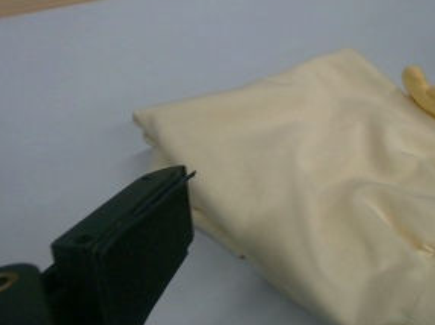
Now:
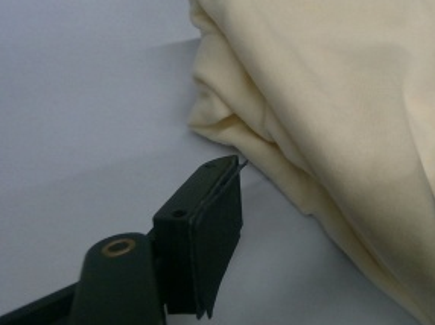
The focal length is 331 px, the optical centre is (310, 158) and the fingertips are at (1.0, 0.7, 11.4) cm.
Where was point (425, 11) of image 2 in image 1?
[322, 88]
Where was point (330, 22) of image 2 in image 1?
[237, 120]
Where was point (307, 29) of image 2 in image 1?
[217, 131]
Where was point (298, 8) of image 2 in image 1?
[210, 118]
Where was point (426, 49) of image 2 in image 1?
[322, 118]
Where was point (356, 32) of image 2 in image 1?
[259, 122]
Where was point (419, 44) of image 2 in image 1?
[316, 116]
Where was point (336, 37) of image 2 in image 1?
[241, 130]
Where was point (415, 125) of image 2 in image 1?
[306, 178]
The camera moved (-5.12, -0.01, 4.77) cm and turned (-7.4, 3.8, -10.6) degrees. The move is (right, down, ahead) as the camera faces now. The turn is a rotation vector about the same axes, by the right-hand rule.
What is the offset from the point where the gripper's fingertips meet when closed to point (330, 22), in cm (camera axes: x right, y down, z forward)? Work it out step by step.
Match in image 1: (237, 120)
Lens distortion: small
Without the rotation = (237, 120) rotated by (7.4, -3.8, 10.6) degrees = (224, 59)
Parallax in x = 224 - 330 = -106 px
Pixels from centre = 224 - 310 = -86 px
Depth = (focal length × move right - pixels from centre × move ahead) / parallax = (331 × (-5.12) - (-86) × 4.77) / (-106) = (-1694.72 - (-410.22)) / (-106) = -1284.5 / (-106) = 12.1 cm
Right of the camera = (x - centre x) × depth / focal length = (330 - 310) × 12.1 / 331 = 0.7 cm
Down from the camera = (y - centre y) × depth / focal length = (22 - 158) × 12.1 / 331 = -5.0 cm
From the fingertips = (right, down, depth) - fingertips = (0.7, -5.0, 12.1) - (1.0, 0.7, 11.4) = (-0.3, -5.7, 0.7) cm
Between the fingers? no
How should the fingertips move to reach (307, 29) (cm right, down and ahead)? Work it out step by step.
Match in image 1: (217, 131)
Lens distortion: small
Without the rotation = (217, 131) rotated by (7.4, -3.8, 10.6) degrees = (201, 67)
Parallax in x = 201 - 307 = -106 px
Pixels from centre = 201 - 310 = -109 px
Depth = (focal length × move right - pixels from centre × move ahead) / parallax = (331 × (-5.12) - (-109) × 4.77) / (-106) = (-1694.72 - (-519.93)) / (-106) = -1174.79 / (-106) = 11.1 cm
Right of the camera = (x - centre x) × depth / focal length = (307 - 310) × 11.1 / 331 = -0.1 cm
Down from the camera = (y - centre y) × depth / focal length = (29 - 158) × 11.1 / 331 = -4.3 cm
From the fingertips = (right, down, depth) - fingertips = (-0.1, -4.3, 11.1) - (1.0, 0.7, 11.4) = (-1.1, -5.0, -0.3) cm
Between the fingers? no
